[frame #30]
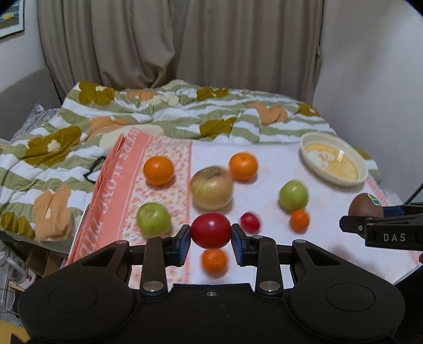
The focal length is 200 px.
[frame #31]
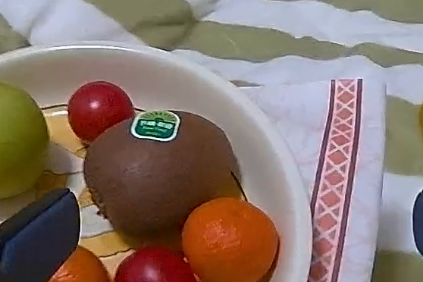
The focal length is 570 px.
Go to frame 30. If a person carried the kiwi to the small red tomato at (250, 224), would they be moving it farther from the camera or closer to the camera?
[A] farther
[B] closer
A
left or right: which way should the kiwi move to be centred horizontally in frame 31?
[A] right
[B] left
A
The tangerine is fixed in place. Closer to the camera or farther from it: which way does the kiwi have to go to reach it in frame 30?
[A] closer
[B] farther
B
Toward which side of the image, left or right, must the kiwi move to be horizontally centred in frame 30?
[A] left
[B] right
A
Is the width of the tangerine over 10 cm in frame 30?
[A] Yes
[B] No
B
